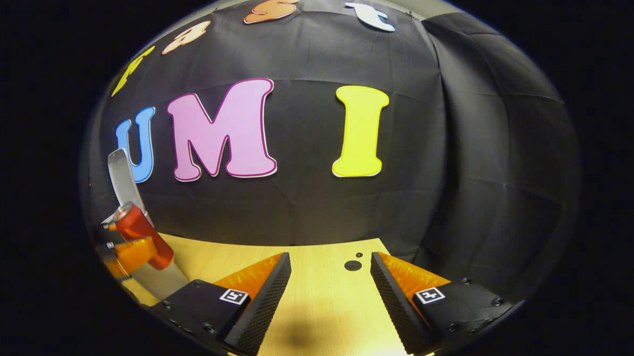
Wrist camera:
The camera is separated from pixel (407,152) by fifty-one centimetres.
Relative to the camera, pixel (310,245) sits at a depth of fifty-nine centimetres.
The camera sees pixel (267,124) at a depth of forty-two centimetres.
Comparing pixel (267,189) with pixel (382,219), the nearer to the camera is pixel (267,189).
